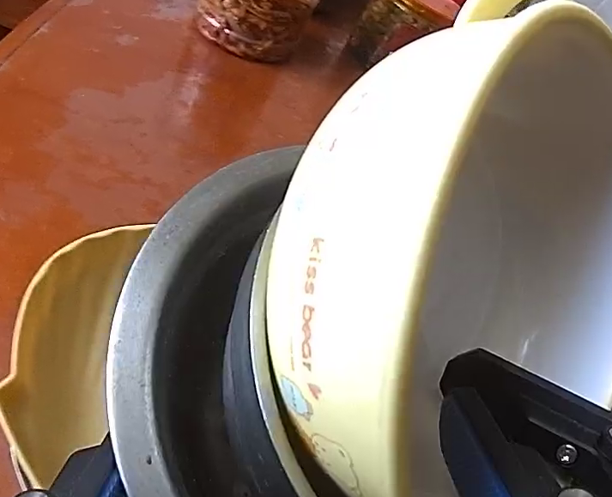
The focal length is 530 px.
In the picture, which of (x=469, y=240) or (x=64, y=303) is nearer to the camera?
(x=469, y=240)

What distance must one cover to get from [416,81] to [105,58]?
0.341 meters

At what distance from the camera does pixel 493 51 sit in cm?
7.6

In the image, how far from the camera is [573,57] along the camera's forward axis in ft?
0.330

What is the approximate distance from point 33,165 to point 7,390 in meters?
0.167

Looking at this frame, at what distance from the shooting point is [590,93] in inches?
4.35

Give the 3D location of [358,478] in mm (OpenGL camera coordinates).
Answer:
(9, -39, -83)

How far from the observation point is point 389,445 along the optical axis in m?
0.075

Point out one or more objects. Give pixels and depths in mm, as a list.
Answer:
- shell-shaped yellow plate [57, 348]: 176 mm
- wide grey plate [160, 373]: 95 mm
- dark metal bowl [255, 433]: 94 mm
- yellow bowl [487, 210]: 142 mm

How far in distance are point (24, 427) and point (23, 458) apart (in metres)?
0.016

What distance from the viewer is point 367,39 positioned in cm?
51.6

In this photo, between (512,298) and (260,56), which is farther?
(260,56)

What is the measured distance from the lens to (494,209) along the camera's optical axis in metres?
0.142

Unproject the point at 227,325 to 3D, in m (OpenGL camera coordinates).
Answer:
(-0.017, -0.017, -0.112)

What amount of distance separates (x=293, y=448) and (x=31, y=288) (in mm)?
123

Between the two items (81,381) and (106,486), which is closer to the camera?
(106,486)

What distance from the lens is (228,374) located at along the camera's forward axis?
0.103 meters

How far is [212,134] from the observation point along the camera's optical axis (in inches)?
13.83
